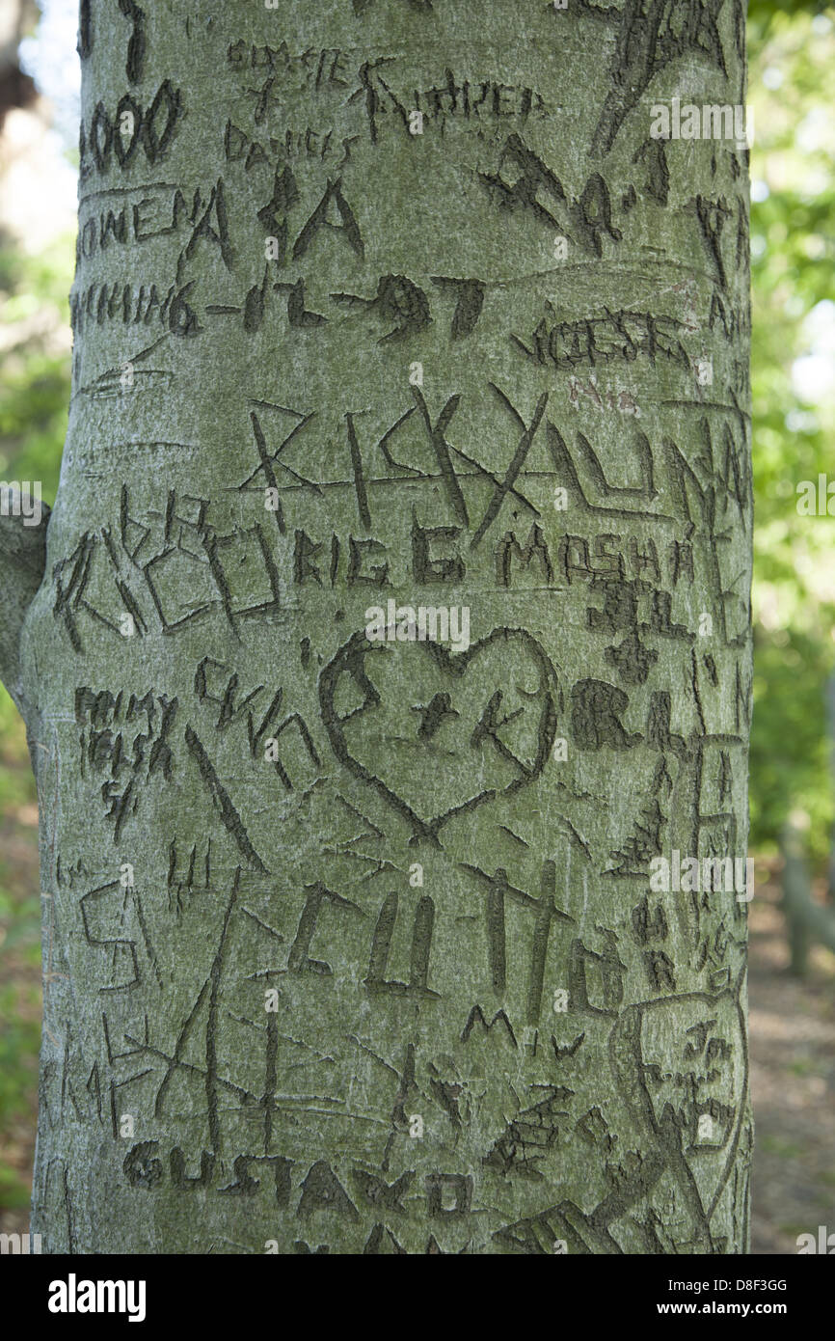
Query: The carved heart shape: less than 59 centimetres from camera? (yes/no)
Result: no
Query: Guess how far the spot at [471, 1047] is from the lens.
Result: approximately 111.2 centimetres
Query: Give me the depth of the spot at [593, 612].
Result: approximately 114.5 centimetres
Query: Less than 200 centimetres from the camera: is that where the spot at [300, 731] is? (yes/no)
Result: yes
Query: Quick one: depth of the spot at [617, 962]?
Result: approximately 114.0 centimetres
